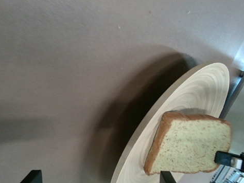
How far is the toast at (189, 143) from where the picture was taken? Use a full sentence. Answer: The distance between the camera and the toast at (189, 143) comes out to 0.325 metres.
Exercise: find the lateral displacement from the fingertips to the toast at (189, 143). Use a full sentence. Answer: To line the gripper up with the toast at (189, 143), it needs to move 0.135 metres right.
